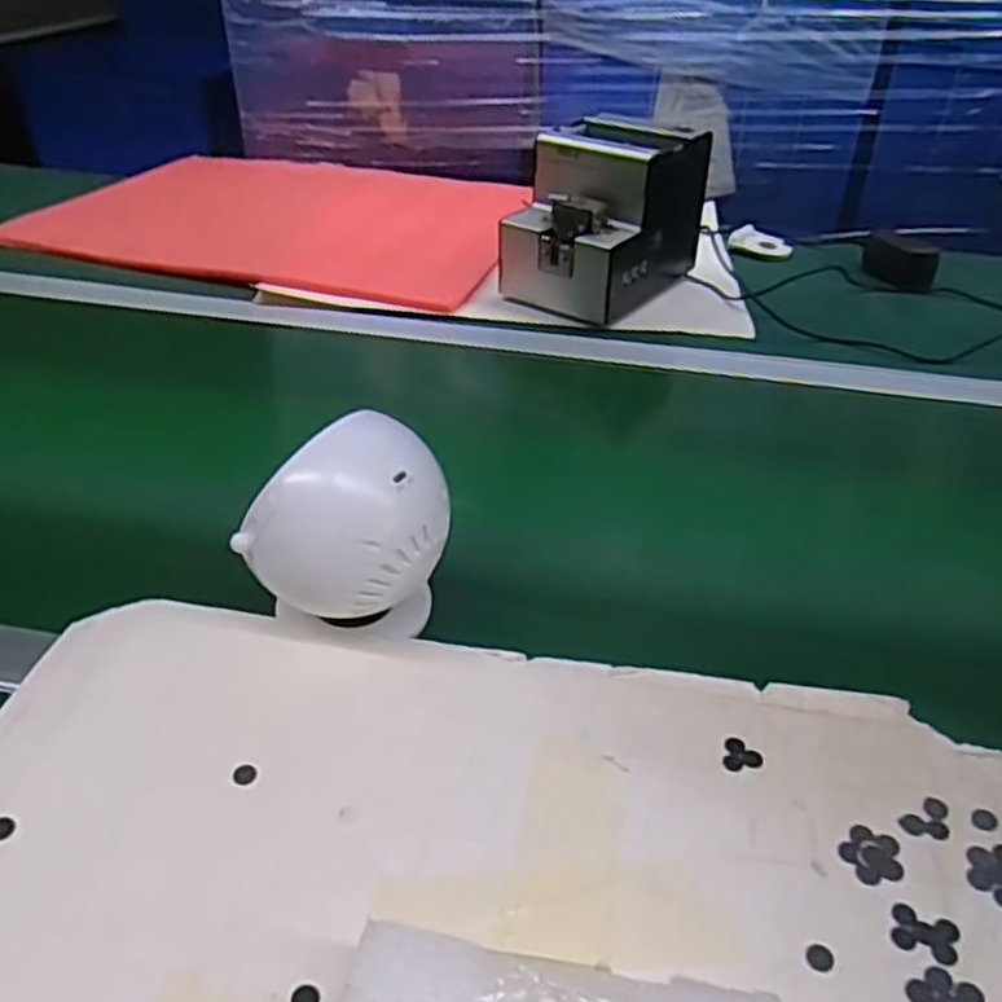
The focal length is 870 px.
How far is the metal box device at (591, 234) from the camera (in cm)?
84.7
